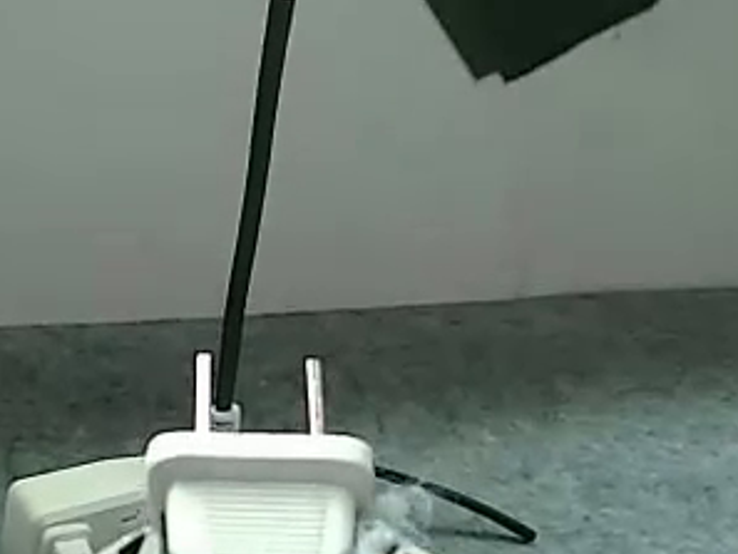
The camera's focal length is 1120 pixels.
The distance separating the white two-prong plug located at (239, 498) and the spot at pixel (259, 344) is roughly 35.7 centimeters.
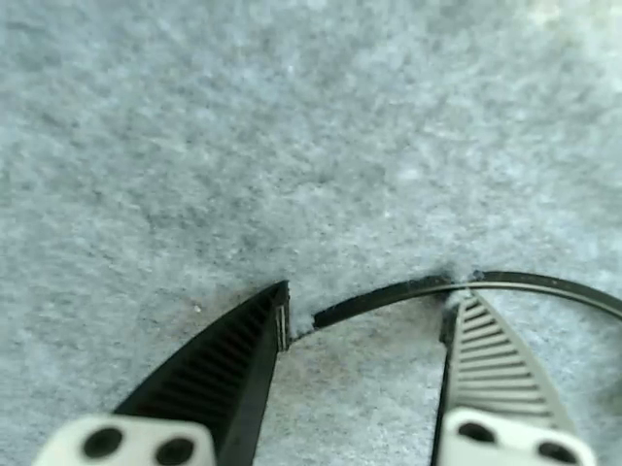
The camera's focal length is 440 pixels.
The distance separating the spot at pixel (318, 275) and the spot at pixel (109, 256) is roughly 5.4 centimeters.
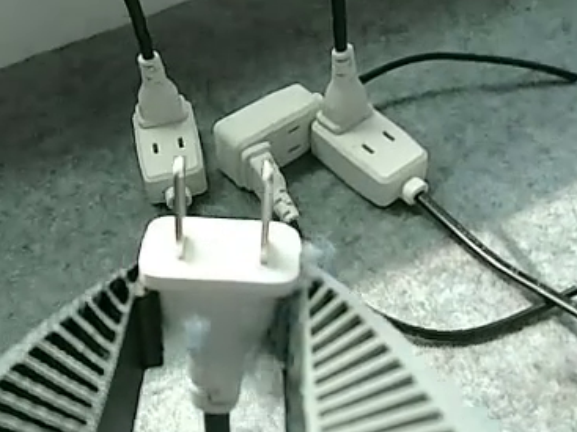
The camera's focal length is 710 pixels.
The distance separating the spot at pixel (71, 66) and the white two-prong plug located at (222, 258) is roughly 31.4 centimeters.
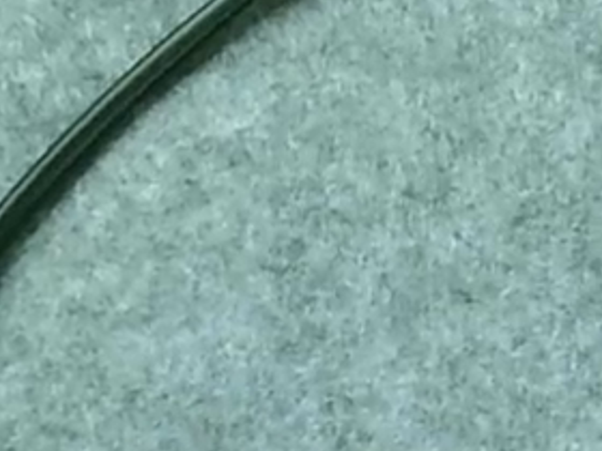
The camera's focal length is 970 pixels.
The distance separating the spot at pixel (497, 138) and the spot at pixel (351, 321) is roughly 5.3 centimeters.
